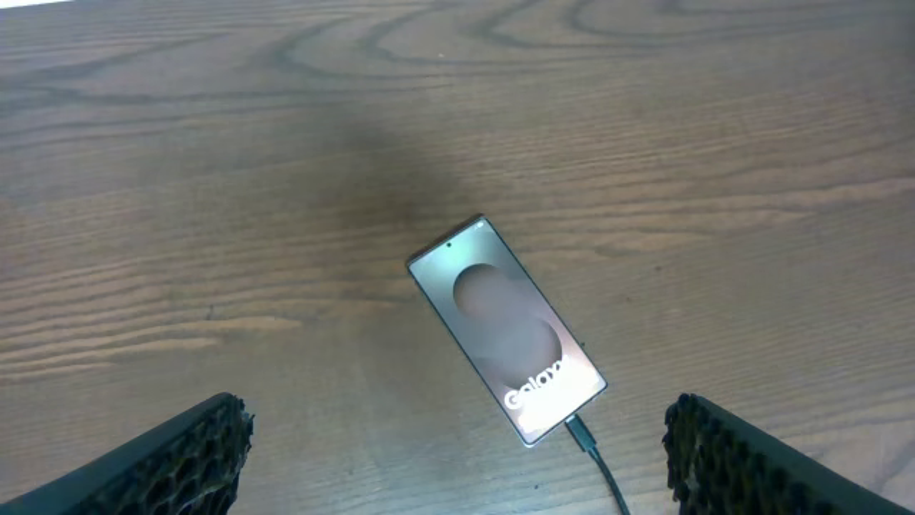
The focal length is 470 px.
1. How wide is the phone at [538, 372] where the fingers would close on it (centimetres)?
7.4
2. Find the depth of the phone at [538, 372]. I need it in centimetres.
34.4
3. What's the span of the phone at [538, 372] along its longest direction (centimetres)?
16.4
